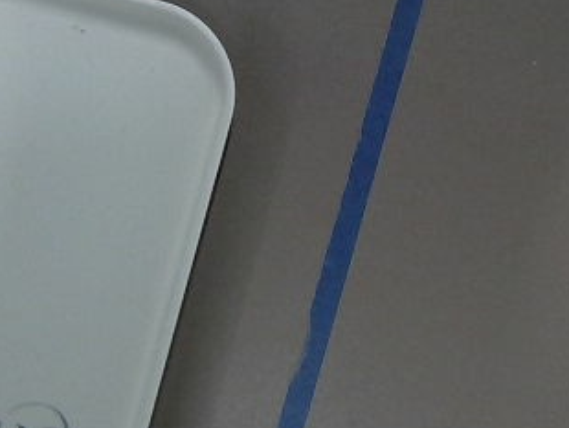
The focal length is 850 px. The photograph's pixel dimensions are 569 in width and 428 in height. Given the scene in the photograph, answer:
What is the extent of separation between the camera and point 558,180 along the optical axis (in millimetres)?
328

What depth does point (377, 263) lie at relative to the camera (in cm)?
33.4

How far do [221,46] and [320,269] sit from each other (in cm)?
9.4

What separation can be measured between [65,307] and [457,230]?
0.508 ft

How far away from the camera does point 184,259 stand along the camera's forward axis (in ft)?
1.09

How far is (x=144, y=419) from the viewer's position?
0.34m

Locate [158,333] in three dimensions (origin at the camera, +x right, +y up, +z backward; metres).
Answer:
(-0.048, -0.045, -0.337)

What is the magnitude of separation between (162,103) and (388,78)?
0.289 ft

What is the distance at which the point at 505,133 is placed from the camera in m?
0.33

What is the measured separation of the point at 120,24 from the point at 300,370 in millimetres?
151

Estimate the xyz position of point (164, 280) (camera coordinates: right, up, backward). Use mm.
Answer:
(-46, -25, -335)

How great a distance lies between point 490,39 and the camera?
32.3 centimetres

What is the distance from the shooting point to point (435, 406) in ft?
1.11

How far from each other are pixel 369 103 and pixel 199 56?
6.9 cm

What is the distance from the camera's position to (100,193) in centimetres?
33.3

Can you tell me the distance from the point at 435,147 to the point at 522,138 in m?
0.03

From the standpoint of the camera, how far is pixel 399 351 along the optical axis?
1.104 ft

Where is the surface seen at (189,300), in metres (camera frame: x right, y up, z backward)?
(-0.036, -0.033, -0.337)
